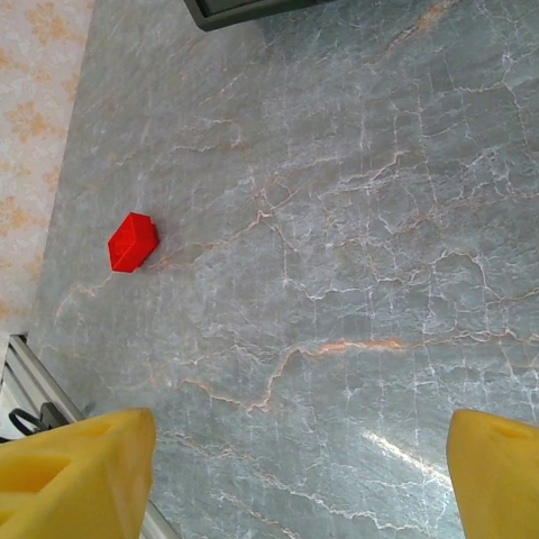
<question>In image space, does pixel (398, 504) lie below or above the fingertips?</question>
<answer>Pixel (398, 504) appears below the fingertips in the picture.</answer>
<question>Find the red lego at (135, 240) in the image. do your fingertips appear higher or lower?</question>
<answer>The fingertips are lower in the image.</answer>
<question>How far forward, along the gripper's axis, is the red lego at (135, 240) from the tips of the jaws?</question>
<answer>Estimated 10.8 in.</answer>
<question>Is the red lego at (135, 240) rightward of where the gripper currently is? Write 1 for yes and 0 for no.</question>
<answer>0</answer>
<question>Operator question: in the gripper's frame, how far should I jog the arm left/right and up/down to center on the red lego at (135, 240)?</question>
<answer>Move 5.5 in to the left and 2.8 in down.</answer>
